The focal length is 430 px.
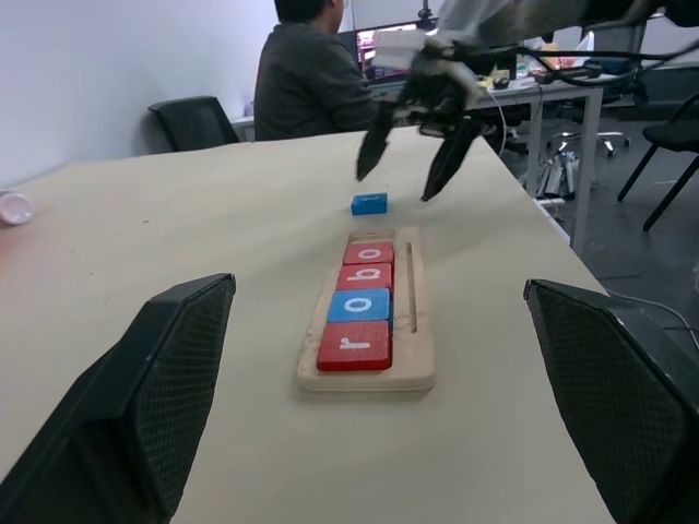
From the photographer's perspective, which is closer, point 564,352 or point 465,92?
point 564,352

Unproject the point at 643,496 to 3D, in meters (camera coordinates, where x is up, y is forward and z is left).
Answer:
(-0.034, 0.063, -0.043)

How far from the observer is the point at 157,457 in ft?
0.21

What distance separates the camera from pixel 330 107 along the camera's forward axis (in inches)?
39.74

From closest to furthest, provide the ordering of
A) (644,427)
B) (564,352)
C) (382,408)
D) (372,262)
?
(644,427) → (564,352) → (382,408) → (372,262)

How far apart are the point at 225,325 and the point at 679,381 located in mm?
83

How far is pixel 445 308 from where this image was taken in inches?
8.82

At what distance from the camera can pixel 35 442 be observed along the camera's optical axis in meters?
0.05

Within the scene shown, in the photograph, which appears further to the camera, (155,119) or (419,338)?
(155,119)

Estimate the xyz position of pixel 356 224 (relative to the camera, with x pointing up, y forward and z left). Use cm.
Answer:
(3.2, 34.4, -0.5)

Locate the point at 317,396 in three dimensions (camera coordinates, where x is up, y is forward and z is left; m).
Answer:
(-0.055, 0.179, 0.014)

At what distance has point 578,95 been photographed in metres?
1.43

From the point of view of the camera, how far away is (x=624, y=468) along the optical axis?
0.07m

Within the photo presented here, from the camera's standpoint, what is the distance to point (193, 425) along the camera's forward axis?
7.6 cm

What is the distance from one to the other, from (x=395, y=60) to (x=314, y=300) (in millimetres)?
191

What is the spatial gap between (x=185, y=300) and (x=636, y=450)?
0.250 ft

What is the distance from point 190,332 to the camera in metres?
0.07

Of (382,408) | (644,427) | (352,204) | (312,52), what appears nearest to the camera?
(644,427)

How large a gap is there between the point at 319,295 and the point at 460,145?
0.17 metres

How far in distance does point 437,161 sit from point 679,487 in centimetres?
30.6

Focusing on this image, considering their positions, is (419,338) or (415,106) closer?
(419,338)

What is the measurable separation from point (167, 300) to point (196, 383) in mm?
16

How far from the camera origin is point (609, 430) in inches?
2.75
